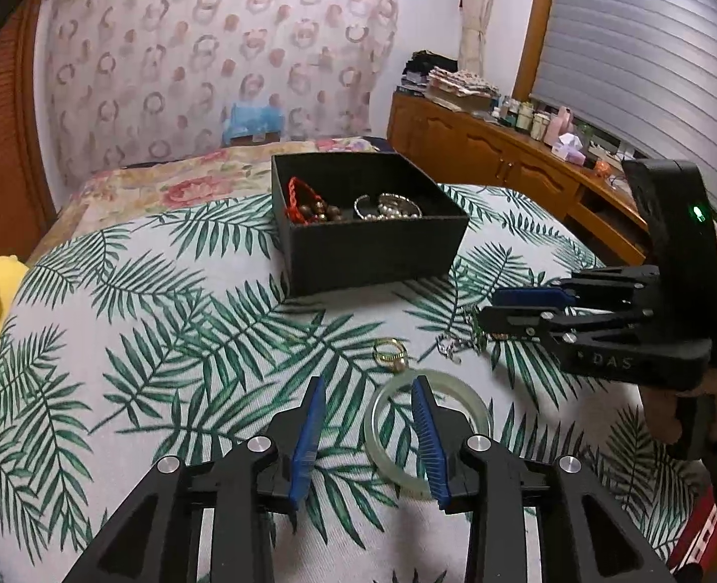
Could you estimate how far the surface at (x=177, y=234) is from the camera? ~249 mm.
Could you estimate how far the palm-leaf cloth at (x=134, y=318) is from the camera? ~177 mm.
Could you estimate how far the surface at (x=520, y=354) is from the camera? ~195 mm.
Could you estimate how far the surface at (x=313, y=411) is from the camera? ~97 mm.
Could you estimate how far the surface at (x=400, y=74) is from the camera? ~1838 mm.
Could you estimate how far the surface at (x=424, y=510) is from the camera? ~118 mm.
